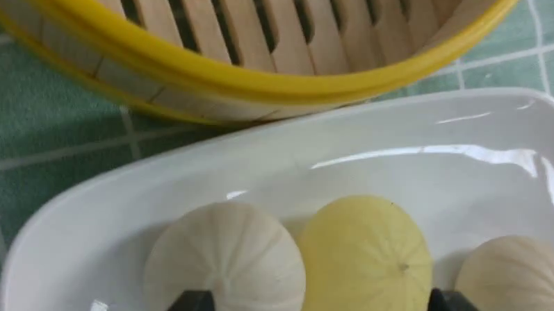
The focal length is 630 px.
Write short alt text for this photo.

Bun-like items in a white dish beside a yellow-rimmed slatted basket

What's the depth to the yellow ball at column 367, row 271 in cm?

20.0

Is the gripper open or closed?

Open

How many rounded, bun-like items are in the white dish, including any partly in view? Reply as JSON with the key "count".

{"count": 3}

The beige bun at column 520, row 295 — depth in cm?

22.8

